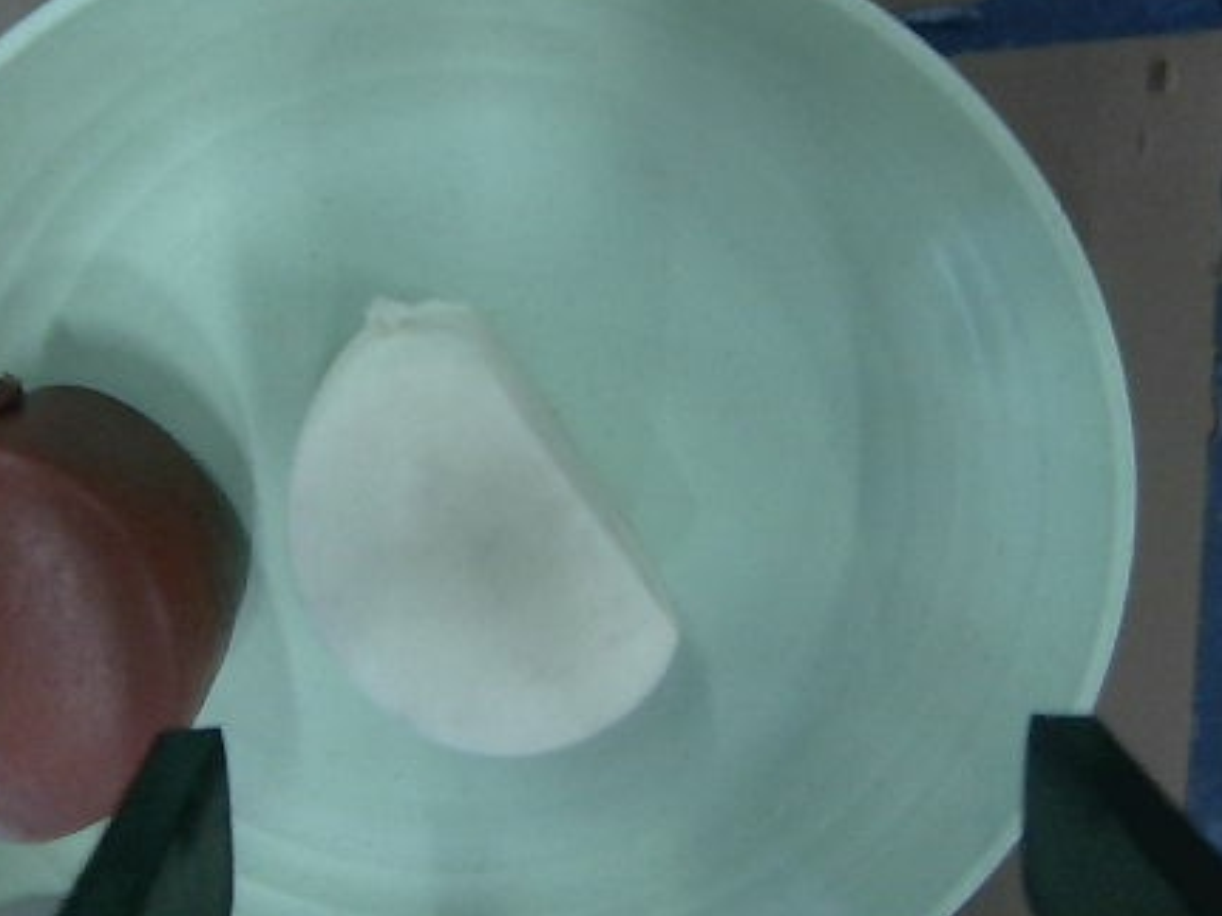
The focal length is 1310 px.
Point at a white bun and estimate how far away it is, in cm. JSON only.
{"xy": [477, 565], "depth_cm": 18.5}
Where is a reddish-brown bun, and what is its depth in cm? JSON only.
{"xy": [55, 642], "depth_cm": 17.9}
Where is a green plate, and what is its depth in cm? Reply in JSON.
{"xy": [851, 228], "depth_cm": 20.0}
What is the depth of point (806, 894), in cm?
22.4
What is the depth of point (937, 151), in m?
0.18
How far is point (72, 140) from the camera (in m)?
0.19
